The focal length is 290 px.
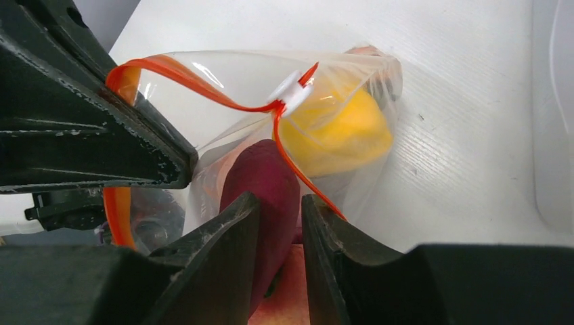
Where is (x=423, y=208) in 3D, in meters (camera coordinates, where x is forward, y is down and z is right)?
(0.319, 0.052, 0.152)

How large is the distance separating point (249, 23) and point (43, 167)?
0.372 meters

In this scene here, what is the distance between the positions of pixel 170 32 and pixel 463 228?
0.505m

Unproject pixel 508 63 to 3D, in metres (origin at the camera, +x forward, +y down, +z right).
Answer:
(0.299, -0.101, 0.232)

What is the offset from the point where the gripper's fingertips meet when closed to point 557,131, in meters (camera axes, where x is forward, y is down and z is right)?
(0.080, -0.042, 0.219)

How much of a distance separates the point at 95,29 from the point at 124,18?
0.054 meters

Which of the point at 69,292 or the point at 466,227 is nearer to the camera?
the point at 69,292

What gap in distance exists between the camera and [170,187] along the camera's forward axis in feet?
0.410

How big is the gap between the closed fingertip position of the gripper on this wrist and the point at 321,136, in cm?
12.8

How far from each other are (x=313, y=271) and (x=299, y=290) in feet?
0.203

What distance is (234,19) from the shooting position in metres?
0.437

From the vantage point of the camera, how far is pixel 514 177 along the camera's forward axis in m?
0.289

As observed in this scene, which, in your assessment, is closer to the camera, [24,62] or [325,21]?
[24,62]

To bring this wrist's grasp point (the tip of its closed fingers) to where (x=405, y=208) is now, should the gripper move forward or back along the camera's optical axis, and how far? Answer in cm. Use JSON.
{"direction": "forward", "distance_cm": 17.7}

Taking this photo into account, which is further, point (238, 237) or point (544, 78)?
point (544, 78)

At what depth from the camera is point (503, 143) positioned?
0.966 feet

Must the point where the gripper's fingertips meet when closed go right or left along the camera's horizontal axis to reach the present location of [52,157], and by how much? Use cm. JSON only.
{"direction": "left", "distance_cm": 9.2}

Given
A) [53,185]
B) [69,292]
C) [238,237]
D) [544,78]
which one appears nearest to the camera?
[69,292]

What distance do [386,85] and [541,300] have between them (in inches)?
13.19

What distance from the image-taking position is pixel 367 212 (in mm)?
342

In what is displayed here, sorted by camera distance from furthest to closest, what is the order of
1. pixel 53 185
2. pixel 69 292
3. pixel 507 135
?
pixel 507 135, pixel 53 185, pixel 69 292

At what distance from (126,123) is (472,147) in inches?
12.72

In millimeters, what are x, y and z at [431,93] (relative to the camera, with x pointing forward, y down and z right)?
(325, -76, 164)

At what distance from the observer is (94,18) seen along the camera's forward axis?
0.519 metres

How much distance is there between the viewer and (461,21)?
0.318 metres

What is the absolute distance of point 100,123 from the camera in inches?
4.37

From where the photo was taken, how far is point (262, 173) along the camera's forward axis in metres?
0.151
